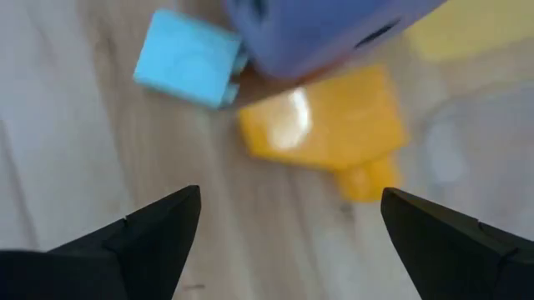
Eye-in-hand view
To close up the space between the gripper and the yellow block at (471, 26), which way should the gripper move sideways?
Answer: right
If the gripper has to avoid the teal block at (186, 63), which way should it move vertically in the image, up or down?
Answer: down
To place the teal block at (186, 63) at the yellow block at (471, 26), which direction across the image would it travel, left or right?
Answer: right
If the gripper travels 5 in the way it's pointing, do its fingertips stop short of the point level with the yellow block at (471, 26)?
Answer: no
